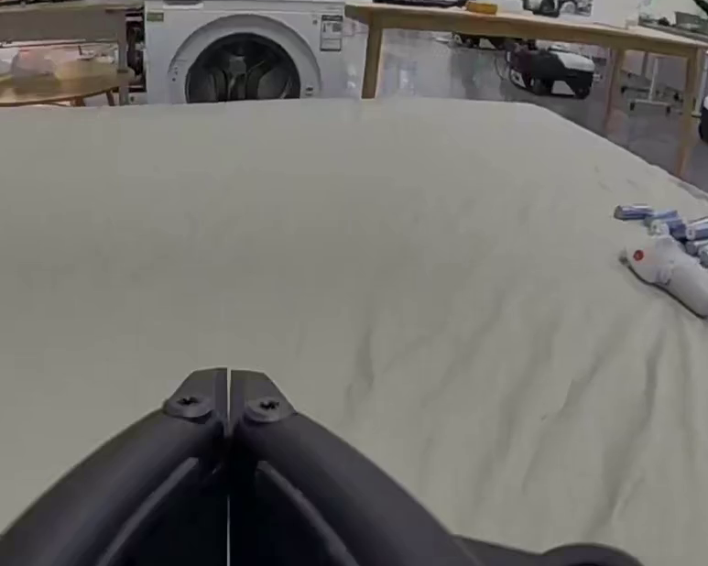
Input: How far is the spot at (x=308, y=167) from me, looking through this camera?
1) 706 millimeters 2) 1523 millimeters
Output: 1) 706 millimeters
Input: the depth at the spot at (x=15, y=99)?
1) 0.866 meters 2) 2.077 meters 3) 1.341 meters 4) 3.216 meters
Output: 3) 1.341 meters
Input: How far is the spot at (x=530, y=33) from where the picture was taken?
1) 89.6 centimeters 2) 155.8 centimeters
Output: 2) 155.8 centimeters
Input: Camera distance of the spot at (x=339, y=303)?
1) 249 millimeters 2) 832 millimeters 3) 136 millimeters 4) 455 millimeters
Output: 4) 455 millimeters
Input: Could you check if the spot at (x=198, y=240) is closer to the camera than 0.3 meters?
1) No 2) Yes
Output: 1) No
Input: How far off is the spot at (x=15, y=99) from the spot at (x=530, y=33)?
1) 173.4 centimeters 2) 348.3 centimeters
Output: 1) 173.4 centimeters
